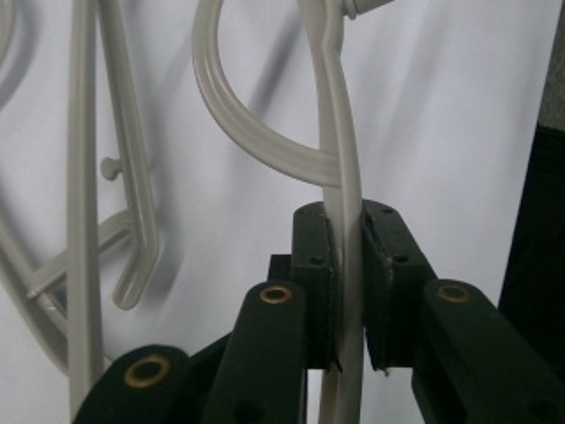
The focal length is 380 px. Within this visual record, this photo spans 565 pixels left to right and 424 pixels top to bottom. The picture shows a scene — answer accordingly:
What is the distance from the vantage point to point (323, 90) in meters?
0.10

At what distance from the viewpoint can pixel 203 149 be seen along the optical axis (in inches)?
7.21

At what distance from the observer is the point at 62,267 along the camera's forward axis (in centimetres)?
16.6

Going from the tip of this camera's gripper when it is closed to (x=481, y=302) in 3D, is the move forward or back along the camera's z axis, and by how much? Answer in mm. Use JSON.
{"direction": "back", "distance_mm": 47}

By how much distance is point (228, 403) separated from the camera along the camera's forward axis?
0.159 feet

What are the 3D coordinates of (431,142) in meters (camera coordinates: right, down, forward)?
(0.068, -0.032, 0.171)

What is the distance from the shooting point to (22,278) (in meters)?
0.17

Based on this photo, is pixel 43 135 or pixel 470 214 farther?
pixel 43 135

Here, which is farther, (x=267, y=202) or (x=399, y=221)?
(x=267, y=202)

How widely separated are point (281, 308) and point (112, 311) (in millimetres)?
125

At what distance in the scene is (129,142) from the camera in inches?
7.14

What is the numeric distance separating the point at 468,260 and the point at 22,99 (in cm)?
22.9

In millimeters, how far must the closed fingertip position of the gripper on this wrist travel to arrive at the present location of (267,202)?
65

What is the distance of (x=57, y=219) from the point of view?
0.18m

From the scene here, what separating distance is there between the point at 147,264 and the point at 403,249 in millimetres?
116

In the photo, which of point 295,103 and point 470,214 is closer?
point 470,214

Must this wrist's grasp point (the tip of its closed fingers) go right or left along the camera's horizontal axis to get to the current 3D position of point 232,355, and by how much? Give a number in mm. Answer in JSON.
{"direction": "left", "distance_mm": 23}

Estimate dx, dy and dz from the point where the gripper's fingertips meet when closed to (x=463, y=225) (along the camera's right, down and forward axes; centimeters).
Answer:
(6.1, -0.2, 4.6)

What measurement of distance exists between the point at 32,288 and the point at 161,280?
0.172ft

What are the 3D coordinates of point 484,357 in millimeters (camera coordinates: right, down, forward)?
(29, 21, 53)

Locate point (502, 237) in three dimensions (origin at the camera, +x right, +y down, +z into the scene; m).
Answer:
(0.093, 0.011, 0.156)

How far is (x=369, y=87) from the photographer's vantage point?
18.2 cm

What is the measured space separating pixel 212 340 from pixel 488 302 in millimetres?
119

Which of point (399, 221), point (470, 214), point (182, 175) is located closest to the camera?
point (399, 221)

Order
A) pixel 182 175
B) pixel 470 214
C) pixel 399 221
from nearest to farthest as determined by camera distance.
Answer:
1. pixel 399 221
2. pixel 470 214
3. pixel 182 175

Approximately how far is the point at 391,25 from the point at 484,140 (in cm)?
7.5

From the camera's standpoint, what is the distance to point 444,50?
183mm
